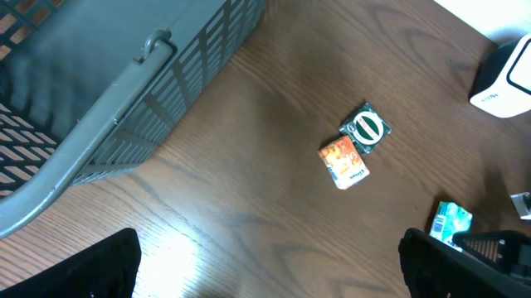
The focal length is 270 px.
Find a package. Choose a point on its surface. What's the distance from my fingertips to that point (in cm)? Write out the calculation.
Where the fingertips would meet: pixel (265, 244), depth: about 9.5 cm
Package: pixel (340, 156), depth: about 42.8 cm
Forward = object depth - fingertip depth = 42.8 - 9.5 = 33.3 cm
Right of the fingertips: about 11.7 cm
Down from the fingertips: about -2.3 cm
Distance = sqrt(forward^2 + right^2 + down^2) = sqrt(33.3^2 + 11.7^2 + (-2.3)^2) = 35.4 cm
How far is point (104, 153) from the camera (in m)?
0.233
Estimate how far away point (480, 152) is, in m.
0.505
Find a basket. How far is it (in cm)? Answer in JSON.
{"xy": [56, 157], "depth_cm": 16.3}
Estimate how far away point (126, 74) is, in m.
0.179
